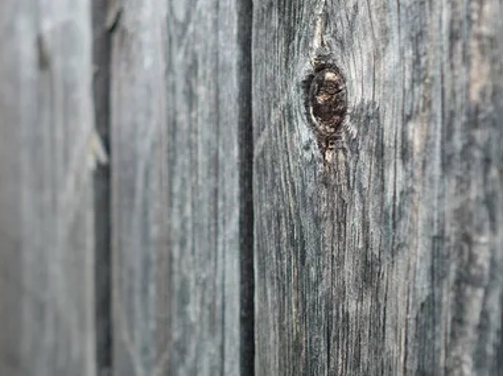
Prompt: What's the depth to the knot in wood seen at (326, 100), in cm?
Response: 45

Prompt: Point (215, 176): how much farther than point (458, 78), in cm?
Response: 11

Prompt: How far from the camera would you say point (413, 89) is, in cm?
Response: 42

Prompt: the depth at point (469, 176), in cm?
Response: 40

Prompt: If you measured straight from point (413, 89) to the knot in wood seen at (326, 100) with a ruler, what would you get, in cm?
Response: 4

